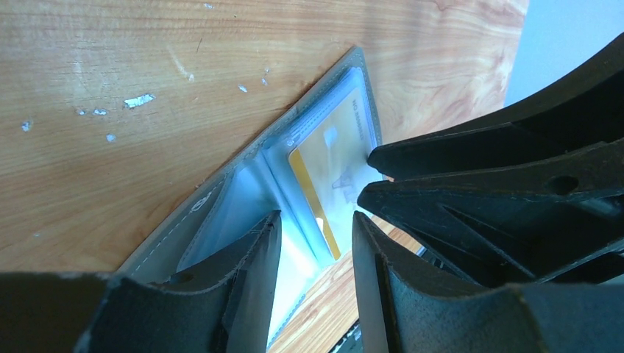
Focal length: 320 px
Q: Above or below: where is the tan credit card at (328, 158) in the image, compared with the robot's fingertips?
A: above
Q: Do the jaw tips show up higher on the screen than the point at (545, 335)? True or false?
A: true
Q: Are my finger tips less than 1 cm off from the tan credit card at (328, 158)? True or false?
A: false
